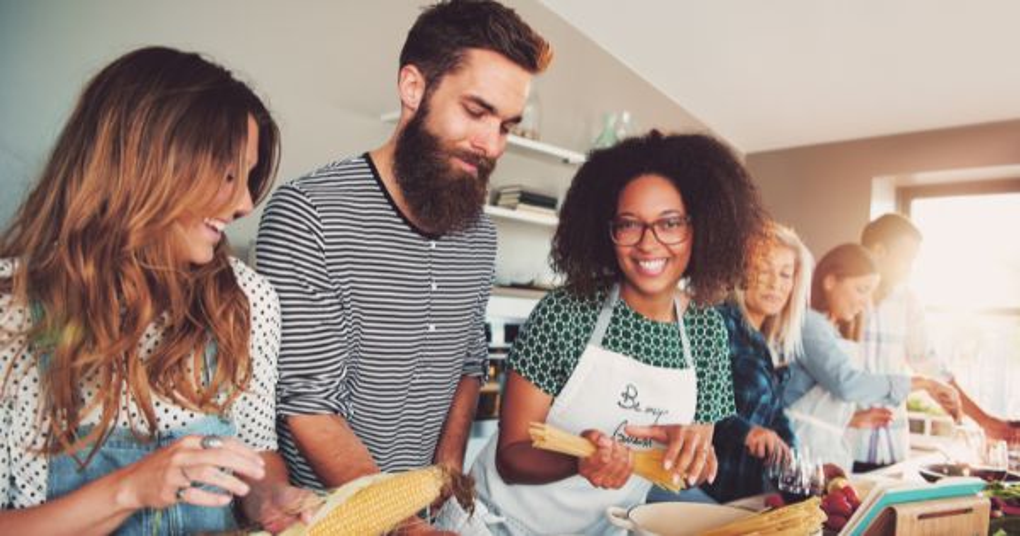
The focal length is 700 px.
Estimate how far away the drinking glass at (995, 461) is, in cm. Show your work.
Endpoints: (997, 440), (999, 479)
Actual size: about 11.1 cm
Apparent size = sqrt((999 - 997)^2 + (479 - 440)^2) = 39 px
Distance = focal length * actual size / apparent size = 700 * 11.1 / 39 = 199.2 cm
